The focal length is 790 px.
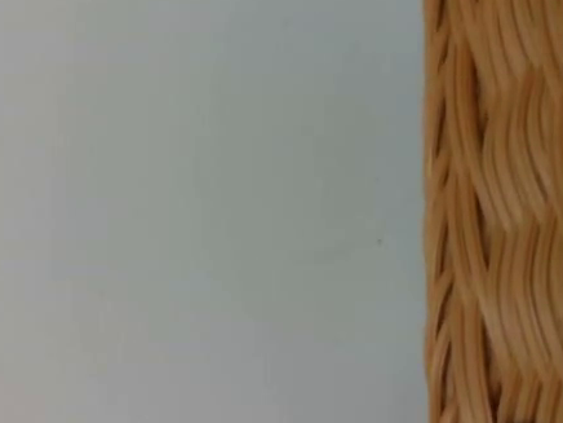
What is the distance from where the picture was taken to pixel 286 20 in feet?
0.873

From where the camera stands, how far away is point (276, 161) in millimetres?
262

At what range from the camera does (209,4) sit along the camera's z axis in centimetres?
26.3

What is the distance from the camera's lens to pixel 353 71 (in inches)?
10.68

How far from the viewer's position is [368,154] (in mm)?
271

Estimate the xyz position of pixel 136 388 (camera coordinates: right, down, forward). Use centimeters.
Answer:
(-4.4, 5.4, 23.9)

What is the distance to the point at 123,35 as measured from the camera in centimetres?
25.5

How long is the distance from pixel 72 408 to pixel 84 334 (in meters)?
0.022

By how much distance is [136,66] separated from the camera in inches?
10.03

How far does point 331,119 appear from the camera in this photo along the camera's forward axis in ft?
0.879

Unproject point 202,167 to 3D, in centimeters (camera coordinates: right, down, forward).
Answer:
(-2.6, -1.4, 25.6)

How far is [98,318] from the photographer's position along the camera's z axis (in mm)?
238

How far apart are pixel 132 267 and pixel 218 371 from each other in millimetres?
43

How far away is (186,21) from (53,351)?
113 mm

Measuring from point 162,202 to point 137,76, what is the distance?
0.133ft

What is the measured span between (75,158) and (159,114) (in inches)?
1.20

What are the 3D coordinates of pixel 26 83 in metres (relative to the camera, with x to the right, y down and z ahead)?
(-0.076, -0.038, 0.241)

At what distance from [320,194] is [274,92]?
3.7 cm
